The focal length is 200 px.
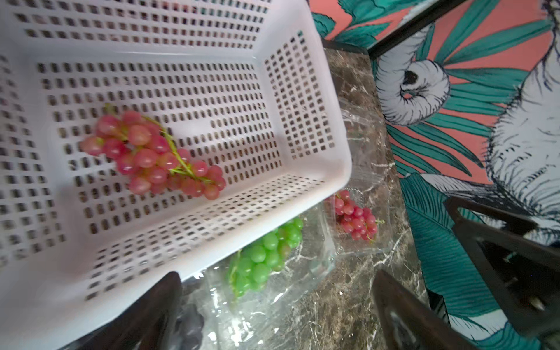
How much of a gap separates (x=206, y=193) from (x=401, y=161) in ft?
2.017

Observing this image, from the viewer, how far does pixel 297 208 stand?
219 millimetres

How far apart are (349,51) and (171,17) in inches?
17.84

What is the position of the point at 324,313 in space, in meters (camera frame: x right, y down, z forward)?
(0.088, 0.242, 0.352)

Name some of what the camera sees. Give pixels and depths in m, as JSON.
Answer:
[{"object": "basket", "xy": [296, 99], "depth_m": 0.310}]

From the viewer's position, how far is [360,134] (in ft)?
1.598

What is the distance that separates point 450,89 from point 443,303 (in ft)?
1.912

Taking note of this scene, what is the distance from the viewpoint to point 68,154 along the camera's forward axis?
20.0 cm

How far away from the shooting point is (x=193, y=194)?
0.788 feet

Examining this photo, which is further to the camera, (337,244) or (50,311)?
(337,244)

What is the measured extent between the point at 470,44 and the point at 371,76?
0.207 metres

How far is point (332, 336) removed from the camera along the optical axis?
35.5 cm

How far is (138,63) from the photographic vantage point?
0.802ft

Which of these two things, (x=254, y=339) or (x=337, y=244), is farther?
(x=337, y=244)

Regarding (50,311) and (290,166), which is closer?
(50,311)

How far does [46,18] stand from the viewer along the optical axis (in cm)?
18.6

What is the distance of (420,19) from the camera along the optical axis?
49.7 cm

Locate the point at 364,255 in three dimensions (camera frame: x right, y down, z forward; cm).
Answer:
(19.7, 17.8, 43.4)
